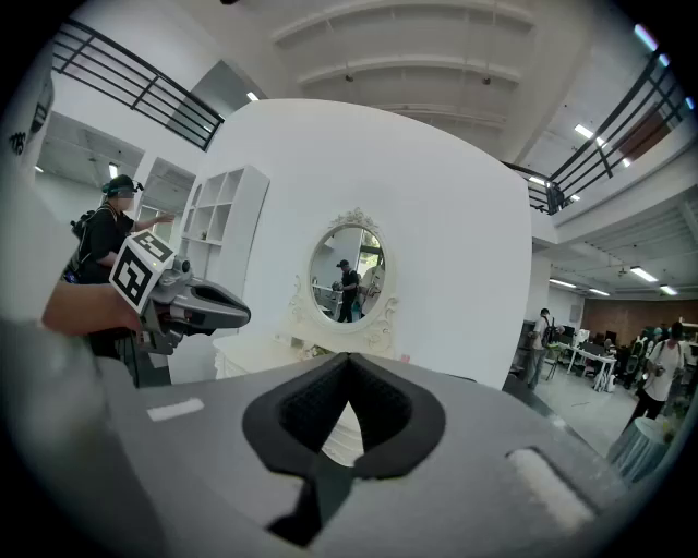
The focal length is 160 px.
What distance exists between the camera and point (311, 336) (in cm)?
96.9

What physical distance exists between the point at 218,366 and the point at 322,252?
89.1 cm

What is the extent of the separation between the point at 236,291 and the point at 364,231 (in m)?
1.116

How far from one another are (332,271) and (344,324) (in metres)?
0.326

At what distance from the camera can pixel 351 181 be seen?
98.9cm

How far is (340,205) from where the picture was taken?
1.001 metres

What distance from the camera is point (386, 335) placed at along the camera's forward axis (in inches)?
32.53

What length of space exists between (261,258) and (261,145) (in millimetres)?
1315

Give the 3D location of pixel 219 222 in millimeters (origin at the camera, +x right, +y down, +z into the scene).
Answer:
(-1107, -459, 1163)

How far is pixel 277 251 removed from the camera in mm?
1141

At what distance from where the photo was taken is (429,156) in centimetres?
83.8

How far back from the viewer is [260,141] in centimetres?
139.5

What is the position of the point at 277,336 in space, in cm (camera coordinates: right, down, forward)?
(-42.4, 35.6, 90.1)

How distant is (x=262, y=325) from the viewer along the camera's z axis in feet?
3.750

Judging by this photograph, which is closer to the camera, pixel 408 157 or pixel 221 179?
pixel 408 157

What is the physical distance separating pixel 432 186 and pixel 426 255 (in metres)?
0.415

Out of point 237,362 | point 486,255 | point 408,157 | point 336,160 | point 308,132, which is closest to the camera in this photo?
point 237,362

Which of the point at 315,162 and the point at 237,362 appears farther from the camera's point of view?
the point at 315,162

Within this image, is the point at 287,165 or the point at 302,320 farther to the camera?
the point at 287,165

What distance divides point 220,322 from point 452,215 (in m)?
1.030

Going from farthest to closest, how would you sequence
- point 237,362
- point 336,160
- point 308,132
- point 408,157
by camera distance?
point 308,132
point 336,160
point 408,157
point 237,362

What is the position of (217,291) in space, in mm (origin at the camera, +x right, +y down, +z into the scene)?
(-211, 24, 223)

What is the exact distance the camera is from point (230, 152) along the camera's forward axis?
1608 mm
